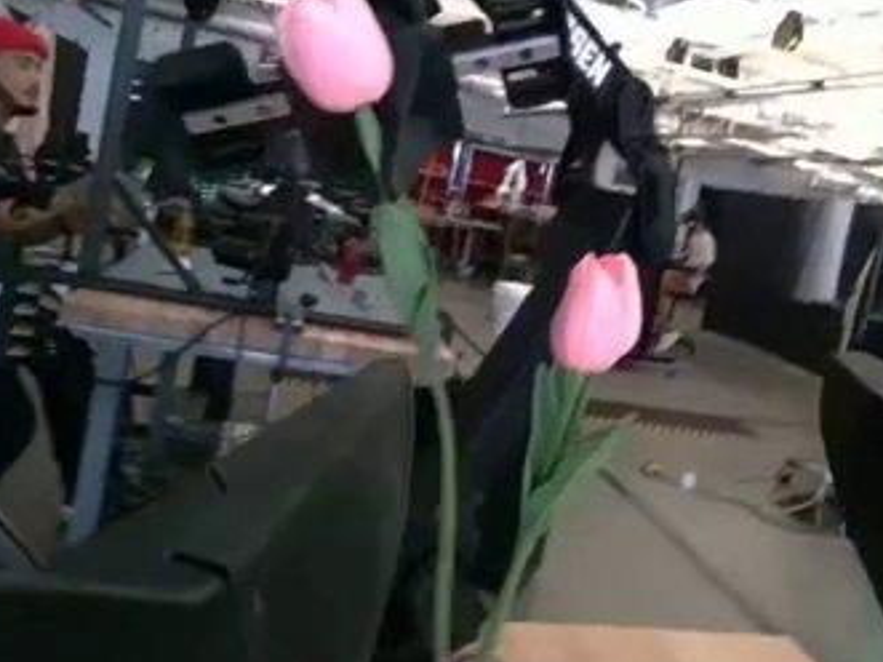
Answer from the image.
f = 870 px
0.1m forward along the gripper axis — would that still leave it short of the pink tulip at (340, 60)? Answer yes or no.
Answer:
yes
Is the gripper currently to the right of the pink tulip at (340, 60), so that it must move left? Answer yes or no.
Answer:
yes
